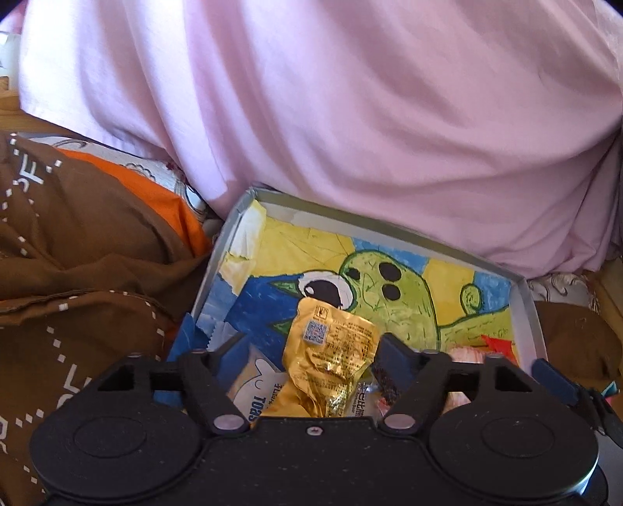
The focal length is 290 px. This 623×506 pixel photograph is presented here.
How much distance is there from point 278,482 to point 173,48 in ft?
0.847

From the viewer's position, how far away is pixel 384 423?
60 millimetres

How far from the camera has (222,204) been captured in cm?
25.4

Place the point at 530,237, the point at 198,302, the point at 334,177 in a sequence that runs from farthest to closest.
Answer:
the point at 530,237 → the point at 334,177 → the point at 198,302

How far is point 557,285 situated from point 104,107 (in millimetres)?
589

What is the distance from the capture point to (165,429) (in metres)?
0.052

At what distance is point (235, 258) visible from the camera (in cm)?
23.5

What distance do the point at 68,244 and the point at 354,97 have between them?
239mm

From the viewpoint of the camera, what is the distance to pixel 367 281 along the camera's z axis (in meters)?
0.277

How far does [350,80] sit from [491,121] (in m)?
0.149

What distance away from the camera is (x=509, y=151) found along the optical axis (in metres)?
0.237

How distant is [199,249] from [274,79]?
15.1 centimetres

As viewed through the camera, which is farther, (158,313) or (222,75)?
(222,75)

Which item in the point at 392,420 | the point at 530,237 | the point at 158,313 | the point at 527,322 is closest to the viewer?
the point at 392,420

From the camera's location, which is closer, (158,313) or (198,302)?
(158,313)

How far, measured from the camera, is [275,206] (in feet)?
0.896

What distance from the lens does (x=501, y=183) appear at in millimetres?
269

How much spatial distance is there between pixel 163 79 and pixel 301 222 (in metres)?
0.188

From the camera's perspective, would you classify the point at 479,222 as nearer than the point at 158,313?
No

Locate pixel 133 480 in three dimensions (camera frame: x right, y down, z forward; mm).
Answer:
(-34, 40, 35)

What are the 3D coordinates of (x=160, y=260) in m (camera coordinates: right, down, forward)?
(-0.114, -0.006, 0.194)

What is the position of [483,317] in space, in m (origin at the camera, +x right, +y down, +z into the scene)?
(0.195, 0.057, 0.293)

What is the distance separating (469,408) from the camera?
0.060 metres
